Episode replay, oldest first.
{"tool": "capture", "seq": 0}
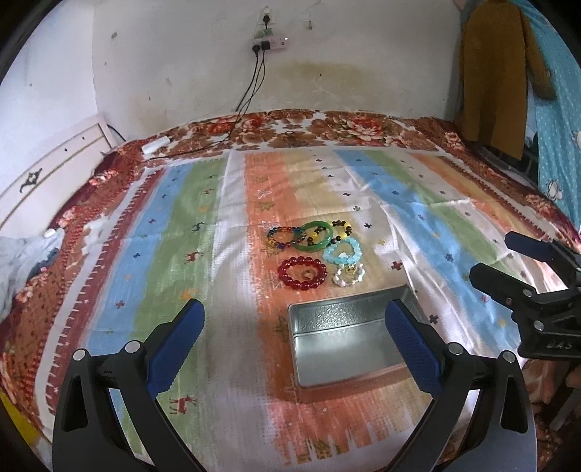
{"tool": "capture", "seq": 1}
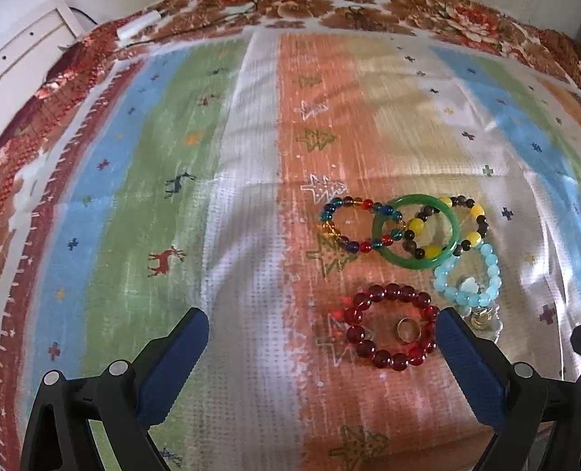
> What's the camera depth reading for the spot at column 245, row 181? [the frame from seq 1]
~10.3 inches
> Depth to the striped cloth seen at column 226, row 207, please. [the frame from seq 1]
~9.6 inches
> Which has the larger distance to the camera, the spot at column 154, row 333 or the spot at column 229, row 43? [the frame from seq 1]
the spot at column 229, row 43
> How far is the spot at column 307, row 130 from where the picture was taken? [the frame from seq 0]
~35.0 inches
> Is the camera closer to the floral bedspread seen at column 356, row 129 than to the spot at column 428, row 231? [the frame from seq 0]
no
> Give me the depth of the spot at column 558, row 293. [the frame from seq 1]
~6.8 inches
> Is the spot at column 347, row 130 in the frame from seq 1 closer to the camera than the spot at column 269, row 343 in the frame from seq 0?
no
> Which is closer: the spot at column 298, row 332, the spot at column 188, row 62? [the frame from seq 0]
the spot at column 298, row 332
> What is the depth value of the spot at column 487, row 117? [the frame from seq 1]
~12.1 inches
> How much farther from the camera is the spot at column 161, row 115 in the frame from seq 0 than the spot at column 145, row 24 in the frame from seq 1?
11.8 inches
